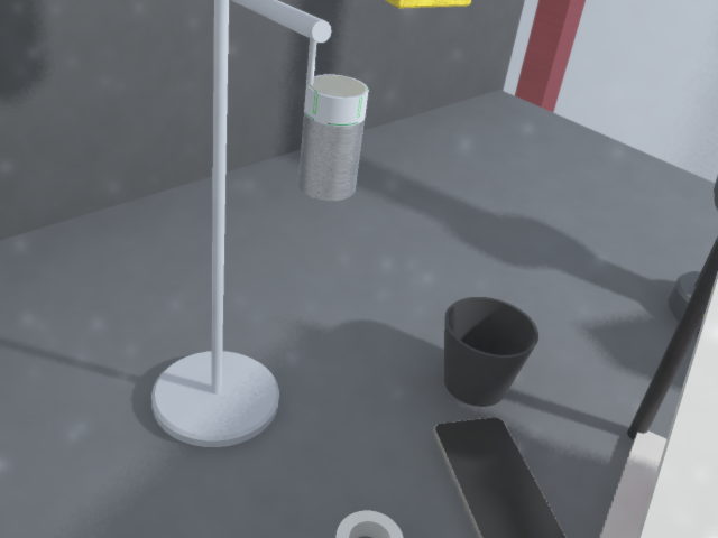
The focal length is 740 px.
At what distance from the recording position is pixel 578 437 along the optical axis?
69.7cm

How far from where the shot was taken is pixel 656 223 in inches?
41.93

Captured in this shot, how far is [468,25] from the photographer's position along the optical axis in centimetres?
126.7

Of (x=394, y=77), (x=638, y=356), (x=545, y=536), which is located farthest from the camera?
(x=394, y=77)

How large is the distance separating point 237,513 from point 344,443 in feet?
0.385

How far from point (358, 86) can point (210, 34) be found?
57.7 cm

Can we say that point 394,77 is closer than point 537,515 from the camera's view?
No

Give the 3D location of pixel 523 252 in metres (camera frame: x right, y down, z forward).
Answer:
(0.212, -0.021, 0.956)

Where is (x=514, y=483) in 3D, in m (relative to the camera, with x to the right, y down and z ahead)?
(0.133, 0.183, 0.633)

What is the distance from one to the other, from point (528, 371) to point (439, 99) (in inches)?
26.85

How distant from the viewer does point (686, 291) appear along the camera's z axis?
0.862 meters

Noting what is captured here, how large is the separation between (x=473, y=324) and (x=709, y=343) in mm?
291

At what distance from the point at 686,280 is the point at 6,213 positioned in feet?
2.594

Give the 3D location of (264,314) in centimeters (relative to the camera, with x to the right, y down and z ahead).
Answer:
(-10.1, 4.9, 79.1)

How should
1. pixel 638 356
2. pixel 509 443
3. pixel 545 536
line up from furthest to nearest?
1. pixel 638 356
2. pixel 509 443
3. pixel 545 536

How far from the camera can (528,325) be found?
71.2cm

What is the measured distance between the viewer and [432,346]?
78.1cm

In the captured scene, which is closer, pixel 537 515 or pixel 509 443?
pixel 537 515

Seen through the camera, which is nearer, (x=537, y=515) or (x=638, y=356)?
(x=537, y=515)

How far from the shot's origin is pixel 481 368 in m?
0.675

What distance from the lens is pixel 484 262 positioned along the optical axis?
92.6cm

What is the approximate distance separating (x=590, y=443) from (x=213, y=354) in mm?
358

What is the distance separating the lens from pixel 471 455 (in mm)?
653
